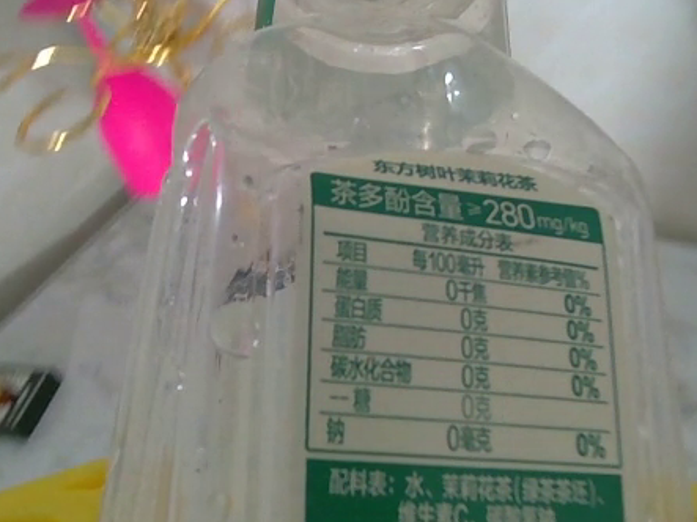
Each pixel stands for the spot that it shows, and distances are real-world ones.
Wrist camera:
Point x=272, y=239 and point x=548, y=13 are 0.463 m apart.
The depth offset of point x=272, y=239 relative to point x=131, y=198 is -0.803 m.
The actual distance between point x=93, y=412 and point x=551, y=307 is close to 0.591 m.
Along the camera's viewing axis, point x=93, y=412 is 0.578 m out.
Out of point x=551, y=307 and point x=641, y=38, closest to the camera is point x=551, y=307.
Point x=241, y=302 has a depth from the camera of 0.060 m.
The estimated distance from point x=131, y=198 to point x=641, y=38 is 0.672 m.
